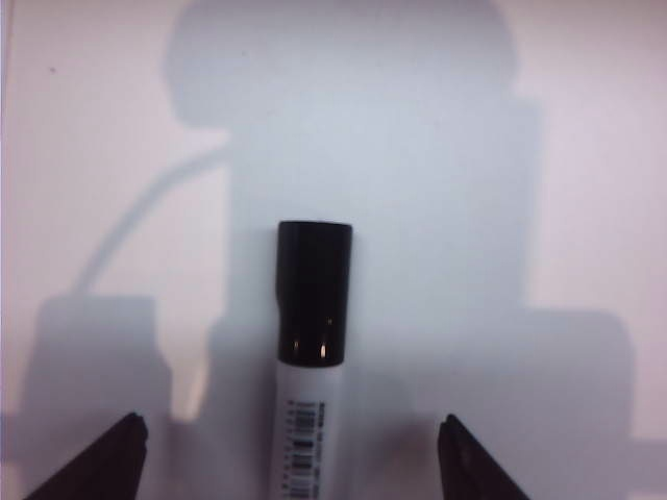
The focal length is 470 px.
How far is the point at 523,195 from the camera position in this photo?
0.370ft

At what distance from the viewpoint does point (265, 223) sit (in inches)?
4.55

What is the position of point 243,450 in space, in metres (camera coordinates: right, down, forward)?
(-0.023, 0.049, 0.116)

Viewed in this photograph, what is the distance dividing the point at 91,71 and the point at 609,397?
0.147 m

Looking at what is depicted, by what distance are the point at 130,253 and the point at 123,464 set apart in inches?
2.00

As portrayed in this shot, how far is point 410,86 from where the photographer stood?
0.114m

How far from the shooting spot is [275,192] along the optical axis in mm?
116

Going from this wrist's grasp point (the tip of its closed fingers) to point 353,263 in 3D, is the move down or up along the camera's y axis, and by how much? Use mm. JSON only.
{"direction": "up", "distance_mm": 34}

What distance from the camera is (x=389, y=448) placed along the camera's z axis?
114 mm

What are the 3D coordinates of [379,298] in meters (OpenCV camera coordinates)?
(0.010, 0.012, 0.114)

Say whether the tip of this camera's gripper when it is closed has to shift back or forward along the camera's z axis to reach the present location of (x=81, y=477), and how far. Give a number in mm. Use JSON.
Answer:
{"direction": "back", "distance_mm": 18}

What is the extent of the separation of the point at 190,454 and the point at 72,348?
3.9 cm

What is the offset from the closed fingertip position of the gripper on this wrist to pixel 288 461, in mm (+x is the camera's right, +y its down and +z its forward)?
(-2, 8, 5)

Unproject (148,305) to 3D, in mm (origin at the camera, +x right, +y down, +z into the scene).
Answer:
(-47, 14, 117)

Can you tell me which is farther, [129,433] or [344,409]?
[344,409]

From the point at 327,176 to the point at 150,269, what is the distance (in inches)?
1.93

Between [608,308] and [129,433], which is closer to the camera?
[129,433]

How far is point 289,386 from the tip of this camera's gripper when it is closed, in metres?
0.009

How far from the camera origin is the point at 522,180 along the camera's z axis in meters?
0.113

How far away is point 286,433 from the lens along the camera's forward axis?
0.101 meters

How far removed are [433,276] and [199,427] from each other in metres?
0.068

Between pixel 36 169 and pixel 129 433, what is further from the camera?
pixel 36 169

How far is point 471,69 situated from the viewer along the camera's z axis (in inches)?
4.47

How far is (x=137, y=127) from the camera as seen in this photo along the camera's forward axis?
0.385 ft

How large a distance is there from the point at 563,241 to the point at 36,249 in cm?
12.8
